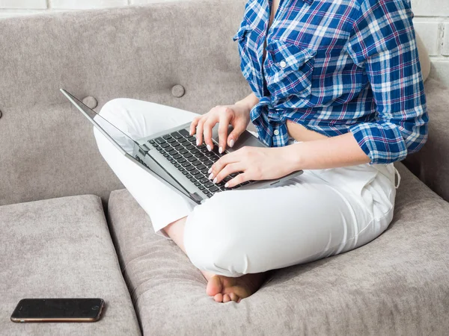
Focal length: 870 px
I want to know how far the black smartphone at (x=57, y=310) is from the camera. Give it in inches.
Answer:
Estimated at 52.8 inches.
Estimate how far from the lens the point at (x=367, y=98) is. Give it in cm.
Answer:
About 145.7 centimetres from the camera.
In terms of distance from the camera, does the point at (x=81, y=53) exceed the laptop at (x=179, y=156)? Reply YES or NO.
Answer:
YES
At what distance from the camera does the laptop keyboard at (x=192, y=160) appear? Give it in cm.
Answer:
It's roughly 148.4 centimetres from the lens.
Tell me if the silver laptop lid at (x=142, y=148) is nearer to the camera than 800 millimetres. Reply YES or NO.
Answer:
NO
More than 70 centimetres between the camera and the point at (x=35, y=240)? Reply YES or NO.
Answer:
YES
